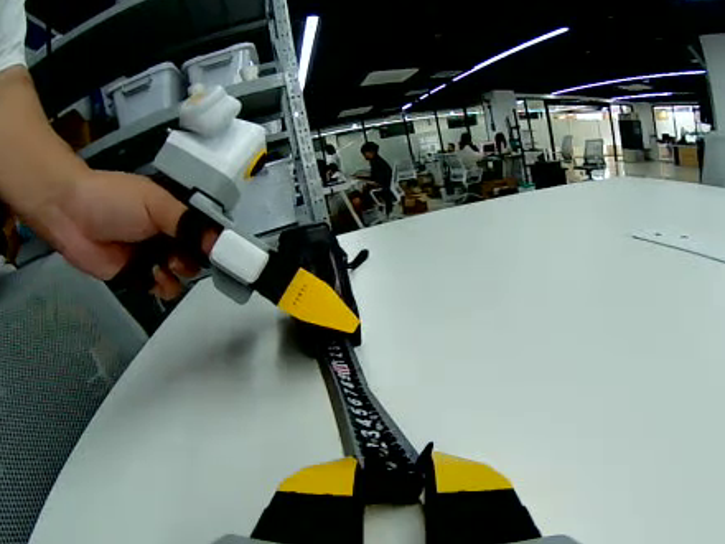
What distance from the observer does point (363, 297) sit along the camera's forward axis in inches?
12.77

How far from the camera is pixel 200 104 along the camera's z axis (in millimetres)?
197

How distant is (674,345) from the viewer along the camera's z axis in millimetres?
133

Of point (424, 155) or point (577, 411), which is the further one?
point (424, 155)

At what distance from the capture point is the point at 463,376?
0.174 metres

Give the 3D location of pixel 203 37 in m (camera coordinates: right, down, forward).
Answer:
(-0.814, -1.159, 1.301)

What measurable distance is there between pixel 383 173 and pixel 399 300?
4.209 metres

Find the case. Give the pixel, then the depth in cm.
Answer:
(325, 266), 23.6 cm

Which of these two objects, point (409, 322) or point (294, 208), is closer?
point (409, 322)

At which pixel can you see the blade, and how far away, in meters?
(358,408), 0.146 meters

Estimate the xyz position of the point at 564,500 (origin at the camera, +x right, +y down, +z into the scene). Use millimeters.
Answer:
(68, 78, 85)

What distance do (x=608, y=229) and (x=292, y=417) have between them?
0.408m

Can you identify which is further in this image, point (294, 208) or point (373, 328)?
point (294, 208)

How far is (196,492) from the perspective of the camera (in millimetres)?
129

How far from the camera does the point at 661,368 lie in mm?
123

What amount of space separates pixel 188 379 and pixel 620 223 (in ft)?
1.700

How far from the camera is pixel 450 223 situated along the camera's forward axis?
0.560 m

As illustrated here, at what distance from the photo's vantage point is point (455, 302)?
10.49 inches

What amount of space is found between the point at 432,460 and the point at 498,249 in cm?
32.1
